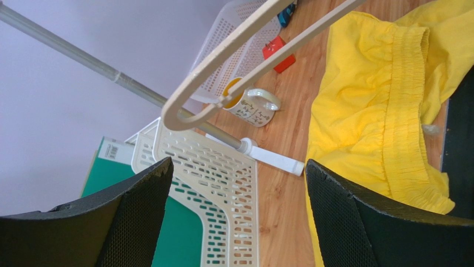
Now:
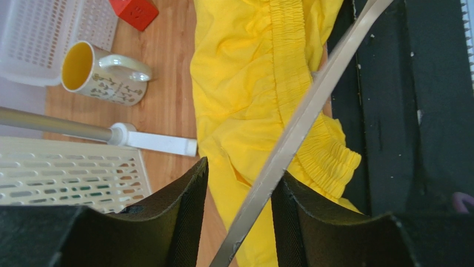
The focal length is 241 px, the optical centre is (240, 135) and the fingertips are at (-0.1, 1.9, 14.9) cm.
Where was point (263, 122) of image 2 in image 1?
[365, 158]
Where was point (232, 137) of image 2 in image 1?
[335, 164]
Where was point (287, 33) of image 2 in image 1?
[405, 88]
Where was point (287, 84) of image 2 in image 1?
[395, 131]
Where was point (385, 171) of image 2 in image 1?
out of view
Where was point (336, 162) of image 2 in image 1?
[426, 202]
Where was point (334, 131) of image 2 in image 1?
[437, 181]
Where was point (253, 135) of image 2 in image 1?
[354, 166]
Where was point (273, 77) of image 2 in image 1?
[384, 123]
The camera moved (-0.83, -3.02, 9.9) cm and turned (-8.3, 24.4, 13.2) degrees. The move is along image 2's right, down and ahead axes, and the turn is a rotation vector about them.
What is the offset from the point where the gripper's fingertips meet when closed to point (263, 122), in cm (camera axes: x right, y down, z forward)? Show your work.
Same point in image 1: (365, 158)
Lens distortion: small
Without the rotation = (365, 158) rotated by (8.3, -24.4, -13.2) degrees = (251, 107)
Disparity in y = 107 − 122 = -15 px
Pixels from centre = 107 − 135 = -28 px
Depth = (focal length × move down − pixels from centre × move ahead) / disparity = (241 × (-3.02) − (-28) × 9.9) / (-15) = (-727.82 − (-277.2)) / (-15) = -450.62 / (-15) = 30.0 cm
Right of the camera = (x − centre x) × depth / focal length = (263 − 240) × 30.0 / 241 = 2.9 cm
Down from the camera = (y − centre y) × depth / focal length = (122 − 135) × 30.0 / 241 = -1.6 cm
Offset = (right, down, depth) − fingertips = (2.9, -1.6, 30.0) − (-0.1, 1.9, 14.9) = (3.0, -3.5, 15.1) cm
Is that point where the fingertips would close? no
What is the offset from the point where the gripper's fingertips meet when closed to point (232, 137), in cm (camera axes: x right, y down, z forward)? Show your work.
Same point in image 1: (335, 164)
Lens distortion: small
Without the rotation = (335, 164) rotated by (8.3, -24.4, -13.2) degrees = (228, 119)
Disparity in y = 119 − 137 = -18 px
Pixels from centre = 119 − 135 = -16 px
Depth = (focal length × move down − pixels from centre × move ahead) / disparity = (241 × (-3.02) − (-16) × 9.9) / (-18) = (-727.82 − (-158.4)) / (-18) = -569.42 / (-18) = 31.6 cm
Right of the camera = (x − centre x) × depth / focal length = (232 − 240) × 31.6 / 241 = -1.0 cm
Down from the camera = (y − centre y) × depth / focal length = (137 − 135) × 31.6 / 241 = 0.3 cm
Offset = (right, down, depth) − fingertips = (-1.0, 0.3, 31.6) − (-0.1, 1.9, 14.9) = (-0.9, -1.6, 16.7) cm
Is that point where the fingertips would close? no
